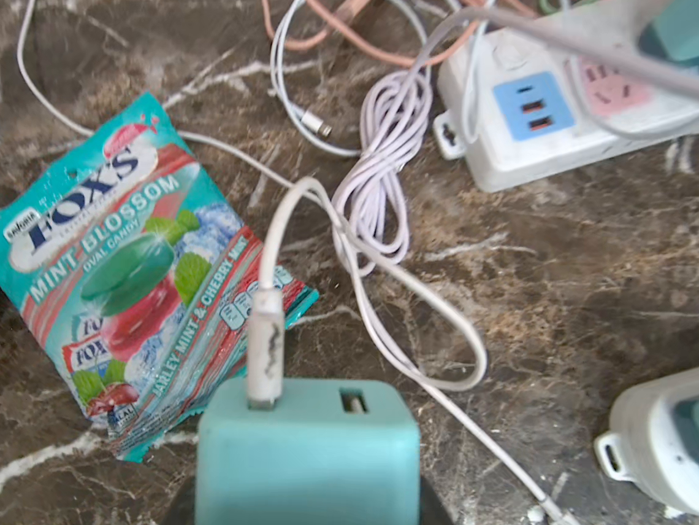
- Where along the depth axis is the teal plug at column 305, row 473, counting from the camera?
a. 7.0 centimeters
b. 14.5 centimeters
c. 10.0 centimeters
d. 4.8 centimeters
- a. 7.0 centimeters
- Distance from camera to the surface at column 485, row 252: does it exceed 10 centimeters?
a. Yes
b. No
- a. Yes
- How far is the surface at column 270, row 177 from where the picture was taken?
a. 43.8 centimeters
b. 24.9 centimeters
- b. 24.9 centimeters
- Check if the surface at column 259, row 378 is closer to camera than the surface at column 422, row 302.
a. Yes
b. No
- a. Yes
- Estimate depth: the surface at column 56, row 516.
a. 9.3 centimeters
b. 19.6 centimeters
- b. 19.6 centimeters
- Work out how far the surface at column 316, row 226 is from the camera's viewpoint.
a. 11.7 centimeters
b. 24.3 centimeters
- b. 24.3 centimeters
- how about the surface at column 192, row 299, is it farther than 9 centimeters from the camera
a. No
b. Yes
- b. Yes
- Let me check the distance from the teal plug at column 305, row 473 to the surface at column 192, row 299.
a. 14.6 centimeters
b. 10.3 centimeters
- a. 14.6 centimeters
